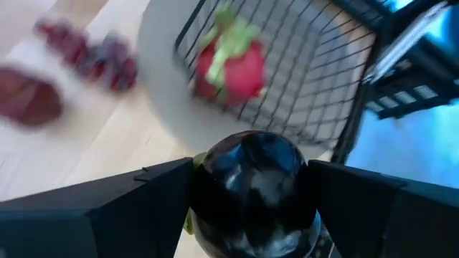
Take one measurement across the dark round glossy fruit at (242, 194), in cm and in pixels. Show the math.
Real span ≈ 5.3 cm
Opposite edges: (193, 194), (310, 194)
Span in the image = 310 - 193 = 117 px
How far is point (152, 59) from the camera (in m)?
0.34
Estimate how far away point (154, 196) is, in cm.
6.9
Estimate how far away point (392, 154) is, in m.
0.74
